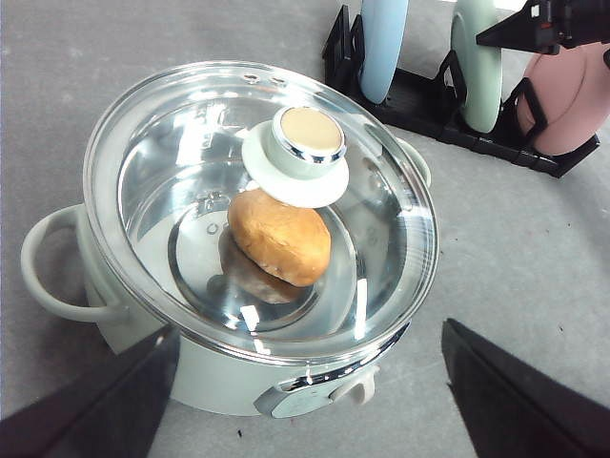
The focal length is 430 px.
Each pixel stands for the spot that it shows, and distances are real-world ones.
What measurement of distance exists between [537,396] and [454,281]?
43.3 centimetres

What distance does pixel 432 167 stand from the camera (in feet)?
1.98

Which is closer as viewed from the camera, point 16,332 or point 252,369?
point 252,369

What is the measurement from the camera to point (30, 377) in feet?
1.02

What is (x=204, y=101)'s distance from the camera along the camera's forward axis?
1.100 ft

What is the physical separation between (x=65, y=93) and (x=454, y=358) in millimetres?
488

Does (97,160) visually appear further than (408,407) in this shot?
No

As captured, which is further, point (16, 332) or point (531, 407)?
point (16, 332)

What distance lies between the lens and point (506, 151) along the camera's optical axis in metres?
0.66

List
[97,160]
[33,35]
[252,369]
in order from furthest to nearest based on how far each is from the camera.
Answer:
[33,35], [97,160], [252,369]

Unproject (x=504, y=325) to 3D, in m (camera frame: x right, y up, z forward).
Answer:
(0.211, -0.110, 0.490)

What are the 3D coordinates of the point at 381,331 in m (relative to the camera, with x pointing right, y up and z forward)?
(0.040, -0.064, 0.269)

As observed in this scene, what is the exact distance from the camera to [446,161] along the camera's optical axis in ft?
2.04

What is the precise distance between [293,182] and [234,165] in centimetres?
15.1

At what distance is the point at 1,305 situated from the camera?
12.95 inches

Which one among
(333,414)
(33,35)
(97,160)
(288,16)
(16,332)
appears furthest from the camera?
(288,16)

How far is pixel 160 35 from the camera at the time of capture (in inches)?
21.95

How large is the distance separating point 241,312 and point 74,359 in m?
0.13

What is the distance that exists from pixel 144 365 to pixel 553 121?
662 mm

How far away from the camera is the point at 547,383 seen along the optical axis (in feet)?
0.29

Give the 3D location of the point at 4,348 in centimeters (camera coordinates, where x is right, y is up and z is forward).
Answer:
(-22.7, -8.7, 31.4)

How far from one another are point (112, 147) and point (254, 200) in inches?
4.06

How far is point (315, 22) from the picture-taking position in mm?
706
